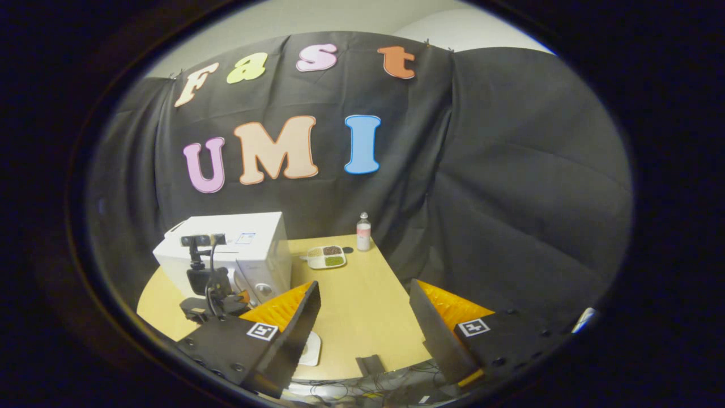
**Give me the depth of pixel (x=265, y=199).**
about 752 millimeters

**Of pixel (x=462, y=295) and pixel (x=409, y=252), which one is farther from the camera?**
pixel (x=409, y=252)

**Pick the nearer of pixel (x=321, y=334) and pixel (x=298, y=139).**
pixel (x=321, y=334)

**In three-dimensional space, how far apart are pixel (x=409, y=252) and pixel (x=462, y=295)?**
about 449 millimeters

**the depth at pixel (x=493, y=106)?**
about 491 millimeters

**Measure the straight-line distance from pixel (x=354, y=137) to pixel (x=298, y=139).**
about 249 millimeters

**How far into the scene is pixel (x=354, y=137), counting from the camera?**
about 749 millimeters

